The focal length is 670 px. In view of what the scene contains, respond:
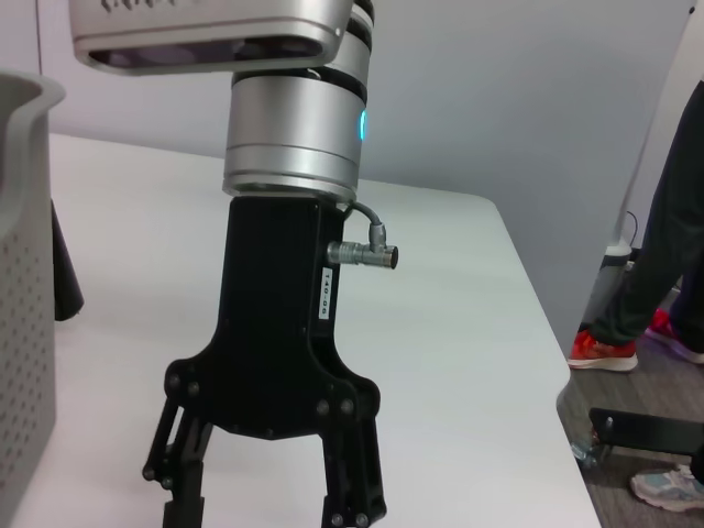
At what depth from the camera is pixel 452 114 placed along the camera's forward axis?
0.843m

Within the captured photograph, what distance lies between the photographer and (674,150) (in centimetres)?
157.8

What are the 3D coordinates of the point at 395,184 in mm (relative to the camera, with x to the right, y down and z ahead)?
(64, -107, 853)

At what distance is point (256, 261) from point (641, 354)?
1.981 metres

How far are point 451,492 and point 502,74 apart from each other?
585mm

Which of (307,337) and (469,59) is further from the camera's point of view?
(469,59)

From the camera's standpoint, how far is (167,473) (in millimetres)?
255

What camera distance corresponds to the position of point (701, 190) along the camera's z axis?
5.101 feet

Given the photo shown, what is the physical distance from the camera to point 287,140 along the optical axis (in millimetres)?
235

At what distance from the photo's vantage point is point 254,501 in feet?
1.157

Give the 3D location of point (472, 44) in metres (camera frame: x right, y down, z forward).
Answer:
(0.152, -0.267, 0.804)

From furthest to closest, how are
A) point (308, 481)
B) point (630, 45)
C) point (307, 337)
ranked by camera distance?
point (630, 45), point (308, 481), point (307, 337)

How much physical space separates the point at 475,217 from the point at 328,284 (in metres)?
0.561

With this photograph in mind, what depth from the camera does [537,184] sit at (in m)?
0.884

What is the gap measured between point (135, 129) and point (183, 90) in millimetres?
81

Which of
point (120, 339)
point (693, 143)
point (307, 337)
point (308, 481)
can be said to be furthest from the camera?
point (693, 143)

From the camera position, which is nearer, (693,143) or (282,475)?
(282,475)

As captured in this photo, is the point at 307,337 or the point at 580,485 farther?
the point at 580,485

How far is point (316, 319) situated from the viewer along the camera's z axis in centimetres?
24.1

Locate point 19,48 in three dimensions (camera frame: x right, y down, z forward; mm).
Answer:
(-389, -263, 808)

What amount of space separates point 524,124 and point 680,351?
1474 millimetres

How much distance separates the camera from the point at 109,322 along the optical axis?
48.2cm

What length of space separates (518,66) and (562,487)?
56.6cm
